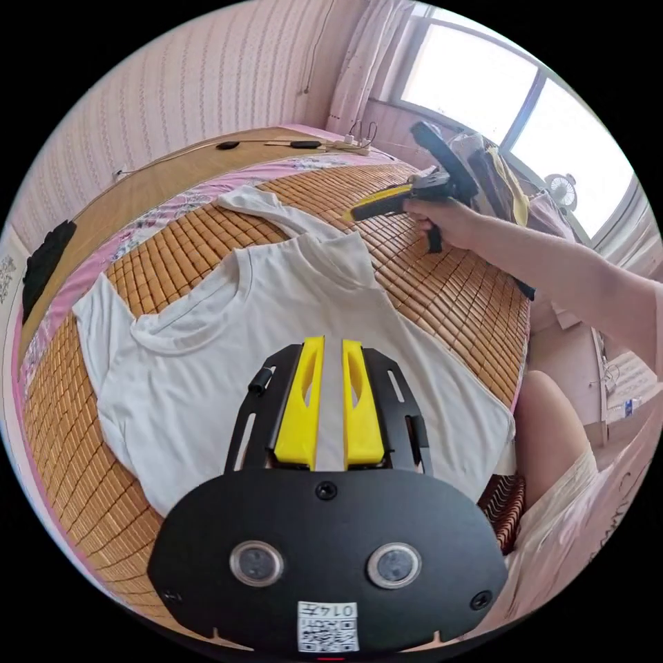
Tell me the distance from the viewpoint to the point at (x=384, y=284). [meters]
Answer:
0.438 m
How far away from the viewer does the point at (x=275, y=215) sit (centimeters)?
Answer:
44.1 cm
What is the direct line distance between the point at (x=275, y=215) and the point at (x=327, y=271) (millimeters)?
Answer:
252 mm
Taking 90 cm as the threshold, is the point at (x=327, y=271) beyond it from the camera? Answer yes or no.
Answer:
No
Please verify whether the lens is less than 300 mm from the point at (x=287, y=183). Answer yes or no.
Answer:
No
